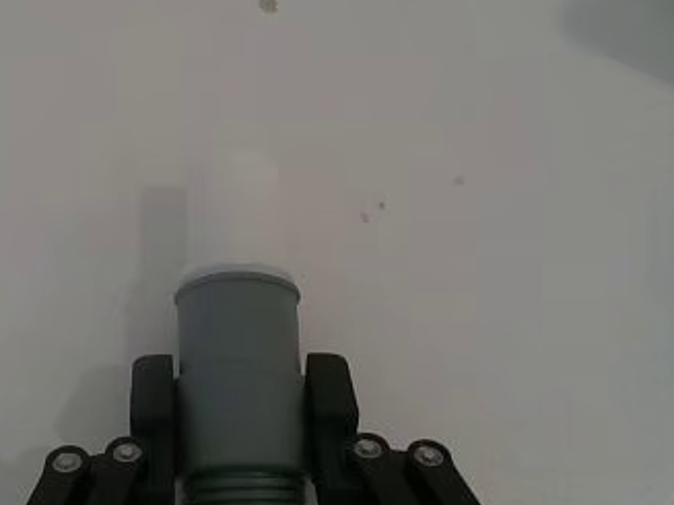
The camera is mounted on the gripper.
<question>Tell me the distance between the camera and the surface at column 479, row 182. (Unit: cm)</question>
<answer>20 cm</answer>
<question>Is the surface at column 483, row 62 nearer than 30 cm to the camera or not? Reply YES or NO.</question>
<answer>YES</answer>
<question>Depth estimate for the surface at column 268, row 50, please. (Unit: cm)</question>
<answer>20 cm</answer>
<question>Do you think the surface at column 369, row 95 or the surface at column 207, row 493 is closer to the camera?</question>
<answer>the surface at column 207, row 493</answer>
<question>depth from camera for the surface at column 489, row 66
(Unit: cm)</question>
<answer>22 cm</answer>
